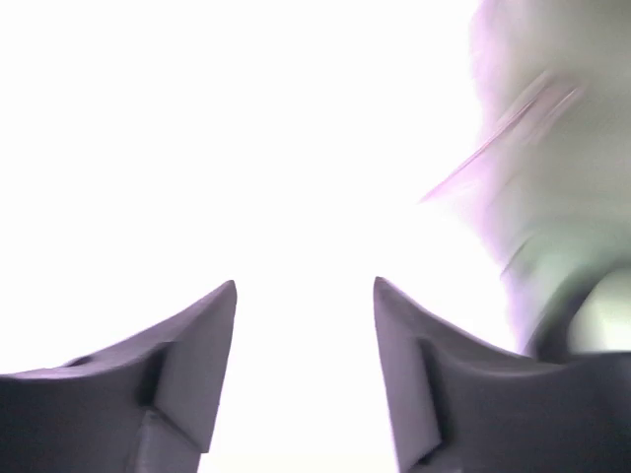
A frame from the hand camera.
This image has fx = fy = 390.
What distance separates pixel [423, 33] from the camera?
About 40.0 cm

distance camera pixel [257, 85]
About 41.7 cm

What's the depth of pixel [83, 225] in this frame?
About 33.5 cm

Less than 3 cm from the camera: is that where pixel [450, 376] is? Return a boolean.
False

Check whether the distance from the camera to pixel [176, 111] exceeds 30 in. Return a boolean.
False

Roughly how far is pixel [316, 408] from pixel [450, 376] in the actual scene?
About 14.3 cm

